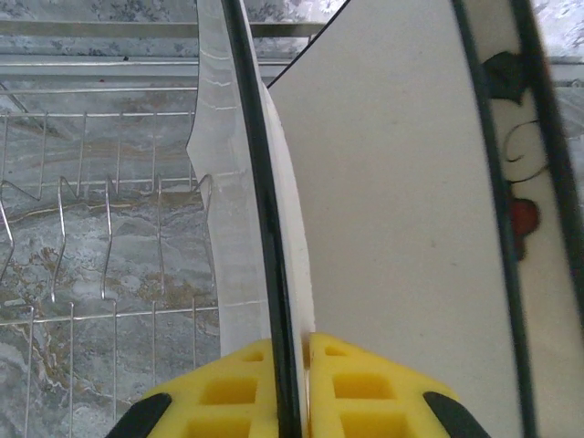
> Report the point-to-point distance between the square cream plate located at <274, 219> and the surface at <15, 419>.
13.5 in.
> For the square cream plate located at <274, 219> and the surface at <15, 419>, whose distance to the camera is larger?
The surface at <15, 419>.
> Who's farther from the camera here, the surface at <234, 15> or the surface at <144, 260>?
The surface at <144, 260>.
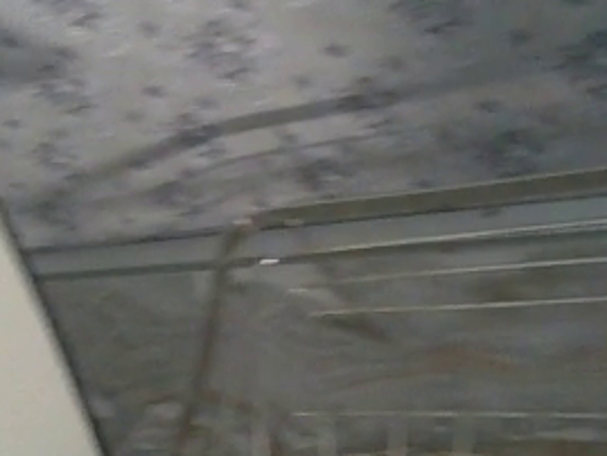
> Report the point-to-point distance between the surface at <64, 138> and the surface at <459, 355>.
11.2 in.
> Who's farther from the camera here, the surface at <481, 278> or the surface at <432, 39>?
The surface at <481, 278>.
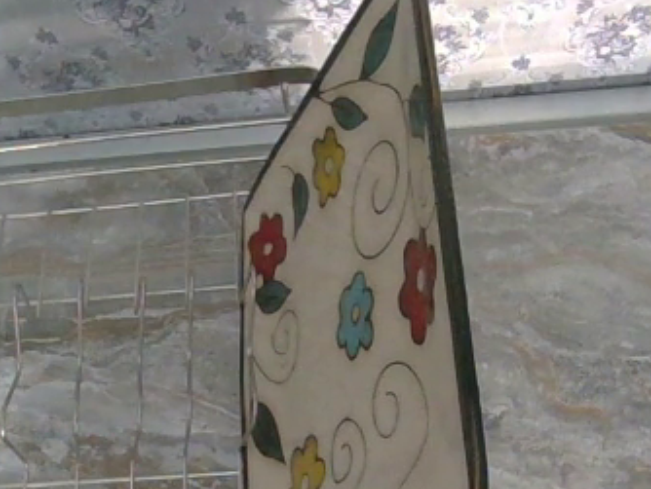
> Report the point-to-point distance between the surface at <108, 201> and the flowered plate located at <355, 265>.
9.7 in.
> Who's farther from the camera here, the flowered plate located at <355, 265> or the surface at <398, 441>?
The flowered plate located at <355, 265>.
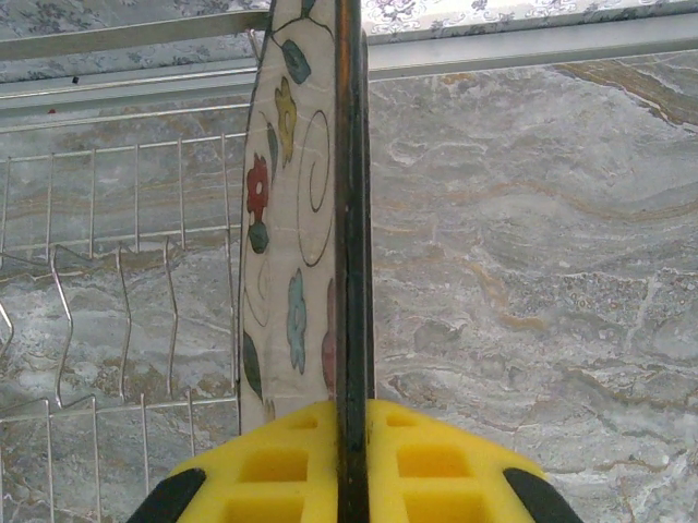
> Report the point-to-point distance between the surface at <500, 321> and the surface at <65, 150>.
13.2 in.
